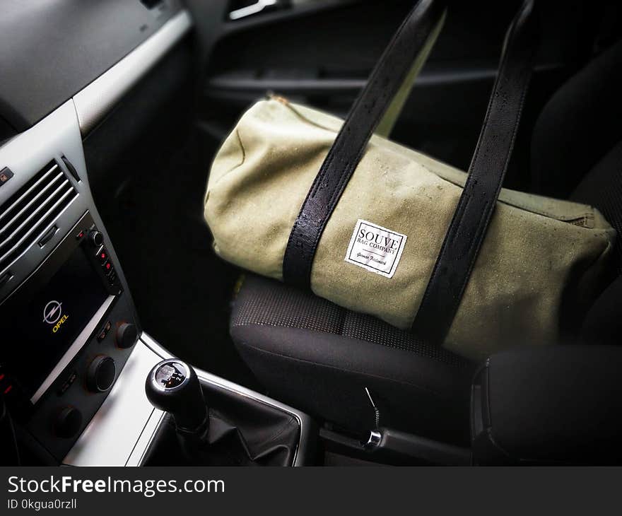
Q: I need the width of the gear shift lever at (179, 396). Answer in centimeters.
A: Roughly 5.2cm.
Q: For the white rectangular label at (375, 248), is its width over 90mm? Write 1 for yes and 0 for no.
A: 0
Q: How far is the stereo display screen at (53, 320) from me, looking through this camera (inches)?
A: Roughly 29.0in.
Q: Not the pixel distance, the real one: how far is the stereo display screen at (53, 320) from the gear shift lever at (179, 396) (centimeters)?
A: Roughly 16.4cm.
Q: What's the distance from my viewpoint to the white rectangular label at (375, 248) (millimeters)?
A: Roughly 776mm.
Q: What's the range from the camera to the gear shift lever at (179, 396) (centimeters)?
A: Roughly 71.6cm.
